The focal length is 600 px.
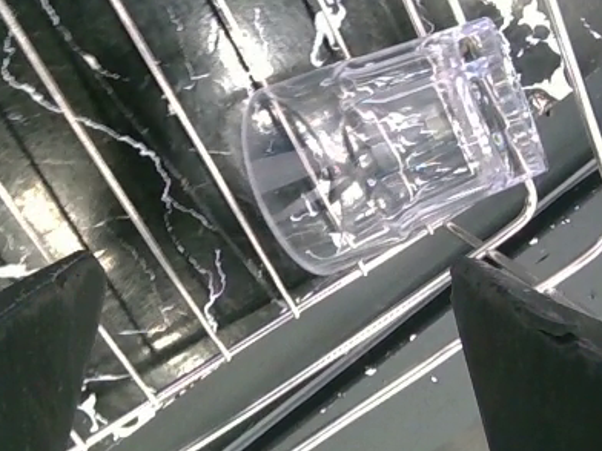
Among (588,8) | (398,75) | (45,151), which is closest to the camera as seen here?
(398,75)

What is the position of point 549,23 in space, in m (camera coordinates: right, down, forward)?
(0.095, -0.077, 0.226)

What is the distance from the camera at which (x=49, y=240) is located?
0.210 m

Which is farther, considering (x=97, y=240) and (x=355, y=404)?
(x=355, y=404)

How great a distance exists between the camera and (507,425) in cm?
11.9

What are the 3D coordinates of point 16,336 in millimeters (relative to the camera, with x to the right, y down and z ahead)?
(-48, 19, 100)

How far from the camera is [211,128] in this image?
21.2 centimetres

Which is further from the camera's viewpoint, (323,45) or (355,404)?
(355,404)

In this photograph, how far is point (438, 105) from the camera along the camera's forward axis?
0.156m

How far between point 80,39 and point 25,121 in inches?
1.34

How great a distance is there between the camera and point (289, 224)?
0.169m

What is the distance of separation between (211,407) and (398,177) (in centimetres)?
13.3

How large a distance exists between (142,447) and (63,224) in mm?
93

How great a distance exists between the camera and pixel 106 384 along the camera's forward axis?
0.227 metres

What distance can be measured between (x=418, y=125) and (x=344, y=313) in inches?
4.08

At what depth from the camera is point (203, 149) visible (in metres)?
0.213

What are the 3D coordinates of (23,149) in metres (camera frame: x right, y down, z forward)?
(-0.095, -0.026, 0.202)

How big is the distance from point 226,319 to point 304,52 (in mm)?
104

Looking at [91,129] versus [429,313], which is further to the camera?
[429,313]

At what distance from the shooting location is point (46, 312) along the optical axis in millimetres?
113

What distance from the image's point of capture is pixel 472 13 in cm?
22.0

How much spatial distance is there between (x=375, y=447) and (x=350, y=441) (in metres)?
0.011

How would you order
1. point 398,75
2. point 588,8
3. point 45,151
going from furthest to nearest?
point 588,8 → point 45,151 → point 398,75
